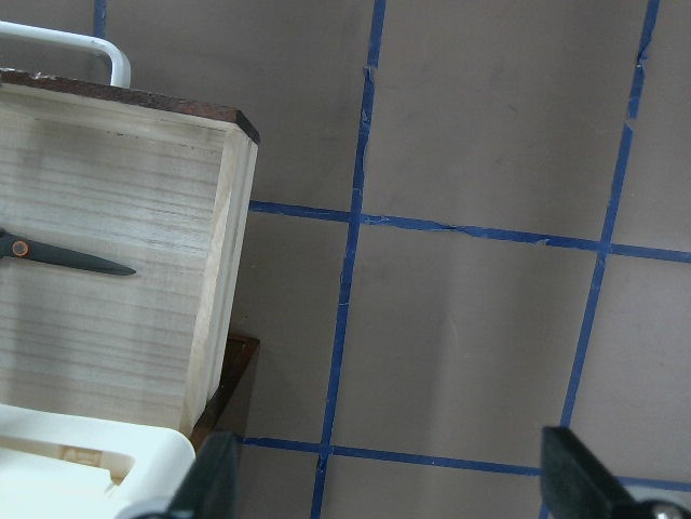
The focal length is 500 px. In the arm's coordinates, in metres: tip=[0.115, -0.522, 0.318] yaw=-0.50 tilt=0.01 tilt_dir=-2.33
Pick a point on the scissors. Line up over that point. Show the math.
Scissors: at (13, 245)
Spot straight below the gripper: (362, 280)
Gap right in the picture ~ -0.246 m
Gap up in the picture ~ 0.050 m
Picture right, in the arm's axes = (cos(yaw), sin(yaw)) = (cos(-0.50), sin(-0.50)) = (0.878, -0.479)
Picture up, in the arm's axes = (-sin(yaw), cos(yaw)) = (0.479, 0.878)
Move = gap right * picture right + gap up * picture up = -0.246 * (0.878, -0.479) + 0.050 * (0.479, 0.878) = (-0.192, 0.162) m
Goal = tip + move = (0.115, -0.522) + (-0.192, 0.162) = (-0.077, -0.360) m
Length of the move = sqrt((-0.192)**2 + 0.162**2) = 0.251 m
Lined up before the move (within 0.02 m)? 0.251 >= 0.02, so no
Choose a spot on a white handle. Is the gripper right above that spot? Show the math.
White handle: at (121, 75)
Spot straight below the gripper: (362, 280)
Gap right in the picture ~ -0.153 m
Gap up in the picture ~ 0.158 m
Picture right, in the arm's axes = (cos(yaw), sin(yaw)) = (cos(-0.50), sin(-0.50)) = (0.878, -0.479)
Picture up, in the arm's axes = (-sin(yaw), cos(yaw)) = (0.479, 0.878)
Move = gap right * picture right + gap up * picture up = -0.153 * (0.878, -0.479) + 0.158 * (0.479, 0.878) = (-0.059, 0.212) m
Goal = tip + move = (0.115, -0.522) + (-0.059, 0.212) = (0.056, -0.310) m
Length of the move = sqrt((-0.059)**2 + 0.212**2) = 0.220 m
Lined up (within 0.02 m)? 0.220 >= 0.02, so no
